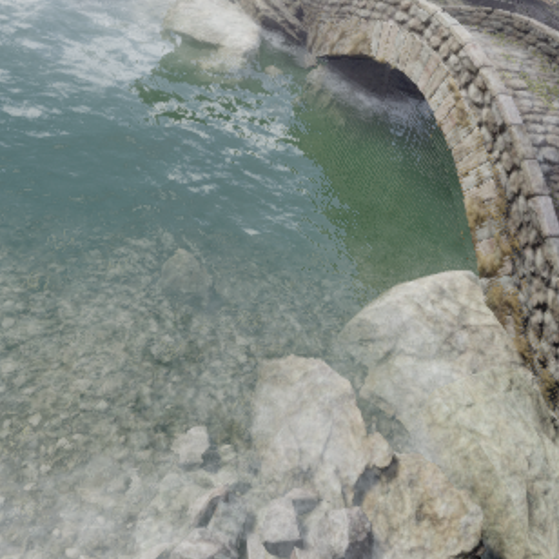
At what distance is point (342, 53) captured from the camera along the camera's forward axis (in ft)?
51.1

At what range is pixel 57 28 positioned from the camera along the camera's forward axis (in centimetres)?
1610

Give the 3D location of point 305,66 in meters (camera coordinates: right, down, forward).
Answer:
(0.87, -7.00, 18.06)

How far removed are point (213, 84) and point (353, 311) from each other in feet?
27.6

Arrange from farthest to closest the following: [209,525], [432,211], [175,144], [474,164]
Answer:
[432,211] > [175,144] > [474,164] > [209,525]

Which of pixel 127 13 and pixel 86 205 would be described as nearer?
pixel 86 205

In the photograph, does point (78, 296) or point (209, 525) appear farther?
point (78, 296)

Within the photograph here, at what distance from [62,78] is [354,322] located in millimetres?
9940

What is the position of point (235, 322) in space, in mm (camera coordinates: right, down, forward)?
(-765, 679, 10806)

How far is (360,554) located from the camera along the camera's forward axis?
756 cm

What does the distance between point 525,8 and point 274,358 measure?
2880cm

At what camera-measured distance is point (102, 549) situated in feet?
24.4

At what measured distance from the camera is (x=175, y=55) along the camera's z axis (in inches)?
655

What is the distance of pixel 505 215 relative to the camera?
1063cm

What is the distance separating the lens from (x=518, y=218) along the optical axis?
10430 mm

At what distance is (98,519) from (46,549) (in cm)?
61

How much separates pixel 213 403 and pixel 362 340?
3162 millimetres

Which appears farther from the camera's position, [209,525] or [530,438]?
[530,438]

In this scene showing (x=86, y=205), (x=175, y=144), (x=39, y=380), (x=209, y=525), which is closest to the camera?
(x=209, y=525)

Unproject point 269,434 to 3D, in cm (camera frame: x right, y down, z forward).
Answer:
(-11, 215, 893)

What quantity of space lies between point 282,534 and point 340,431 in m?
1.73

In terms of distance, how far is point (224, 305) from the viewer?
36.3 ft

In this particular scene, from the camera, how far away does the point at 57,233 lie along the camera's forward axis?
37.2ft
